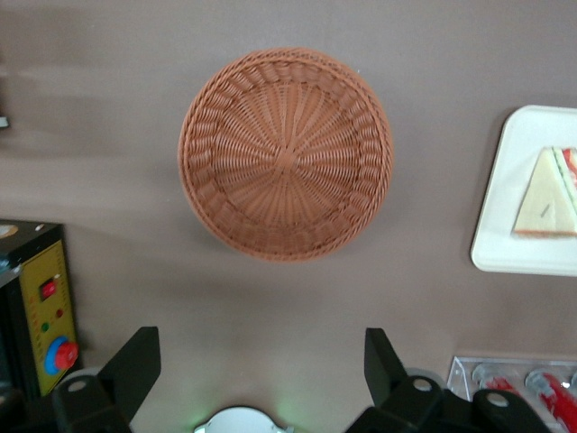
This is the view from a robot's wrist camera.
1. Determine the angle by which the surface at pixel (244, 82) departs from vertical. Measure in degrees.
33
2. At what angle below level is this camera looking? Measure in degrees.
72
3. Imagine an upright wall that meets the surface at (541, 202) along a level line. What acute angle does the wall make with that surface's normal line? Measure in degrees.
1
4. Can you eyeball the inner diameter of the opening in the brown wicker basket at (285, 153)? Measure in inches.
10.8
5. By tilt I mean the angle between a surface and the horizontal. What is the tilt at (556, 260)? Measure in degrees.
4
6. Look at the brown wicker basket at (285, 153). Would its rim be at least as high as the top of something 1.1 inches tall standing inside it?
Yes.
